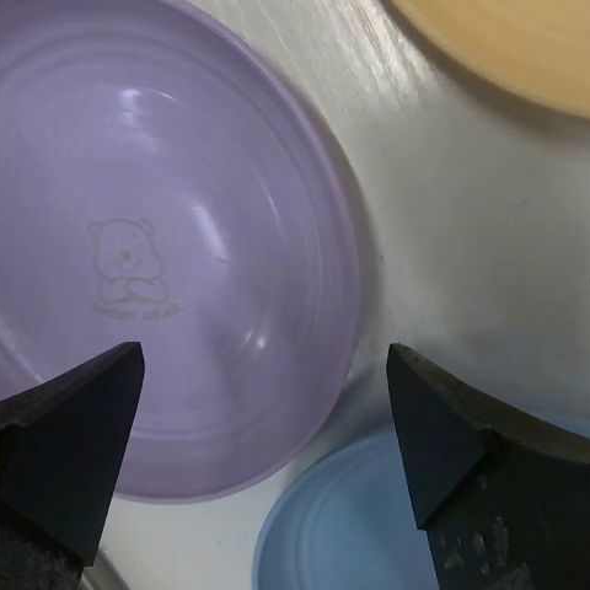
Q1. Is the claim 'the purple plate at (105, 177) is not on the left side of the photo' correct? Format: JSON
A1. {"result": "no"}

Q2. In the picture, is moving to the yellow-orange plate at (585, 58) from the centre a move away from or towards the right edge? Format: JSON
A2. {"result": "towards"}

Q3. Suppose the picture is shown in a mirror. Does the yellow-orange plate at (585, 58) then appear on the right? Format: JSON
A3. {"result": "no"}

